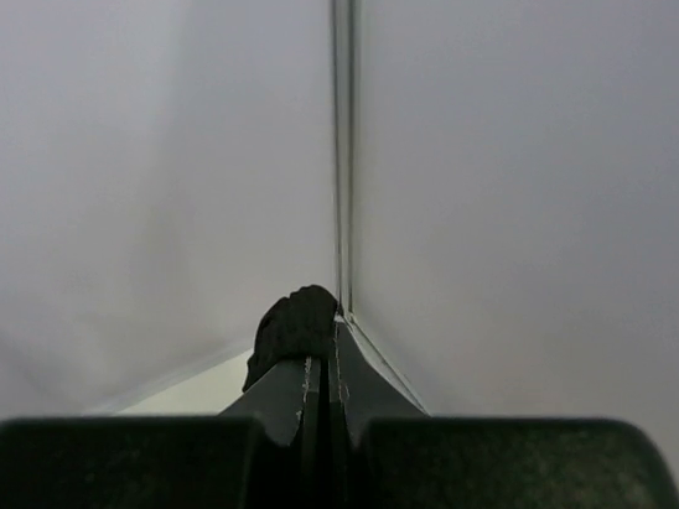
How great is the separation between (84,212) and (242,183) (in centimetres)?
20.2

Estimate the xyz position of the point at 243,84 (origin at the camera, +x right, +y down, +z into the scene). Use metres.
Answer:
(-0.116, -0.204, 0.587)

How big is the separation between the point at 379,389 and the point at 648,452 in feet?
0.198

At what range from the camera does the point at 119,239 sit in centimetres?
62.1

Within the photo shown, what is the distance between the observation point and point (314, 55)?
612 mm

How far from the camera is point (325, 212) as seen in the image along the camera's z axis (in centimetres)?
79.0

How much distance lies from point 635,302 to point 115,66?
1.764ft

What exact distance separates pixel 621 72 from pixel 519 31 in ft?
0.308

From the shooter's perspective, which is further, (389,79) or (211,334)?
(211,334)

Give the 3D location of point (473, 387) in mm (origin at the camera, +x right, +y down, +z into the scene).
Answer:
(184, 181, 661)

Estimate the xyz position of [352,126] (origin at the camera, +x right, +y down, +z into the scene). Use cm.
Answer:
(1.8, -17.7, 68.1)

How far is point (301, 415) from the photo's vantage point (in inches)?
3.05

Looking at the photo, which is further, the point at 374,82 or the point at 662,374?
the point at 374,82

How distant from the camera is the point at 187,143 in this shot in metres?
0.592

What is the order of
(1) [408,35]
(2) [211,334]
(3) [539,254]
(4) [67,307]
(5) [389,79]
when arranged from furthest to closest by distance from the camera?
(2) [211,334], (4) [67,307], (5) [389,79], (1) [408,35], (3) [539,254]

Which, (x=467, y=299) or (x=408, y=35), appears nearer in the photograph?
(x=408, y=35)

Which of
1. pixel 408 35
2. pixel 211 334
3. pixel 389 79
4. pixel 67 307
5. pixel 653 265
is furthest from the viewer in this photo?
pixel 211 334

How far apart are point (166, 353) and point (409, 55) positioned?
23.10 inches

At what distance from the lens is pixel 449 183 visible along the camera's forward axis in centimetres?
54.8

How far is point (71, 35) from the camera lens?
46.4cm

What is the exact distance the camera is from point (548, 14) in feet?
1.225

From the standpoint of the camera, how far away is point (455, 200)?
550mm

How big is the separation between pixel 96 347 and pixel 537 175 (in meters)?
0.636
